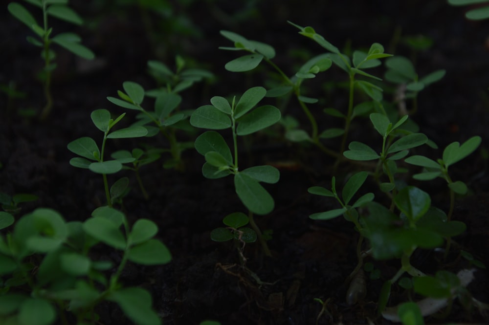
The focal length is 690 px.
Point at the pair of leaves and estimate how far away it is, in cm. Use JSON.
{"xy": [237, 114], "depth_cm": 24.1}
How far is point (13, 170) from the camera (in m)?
0.282
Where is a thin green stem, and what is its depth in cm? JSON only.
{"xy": [105, 175], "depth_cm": 24.0}
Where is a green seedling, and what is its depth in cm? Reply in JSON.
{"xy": [222, 151], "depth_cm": 23.8}
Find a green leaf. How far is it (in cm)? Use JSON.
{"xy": [258, 119], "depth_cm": 24.0}
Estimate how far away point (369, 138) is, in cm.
31.4
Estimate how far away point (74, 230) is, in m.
0.212
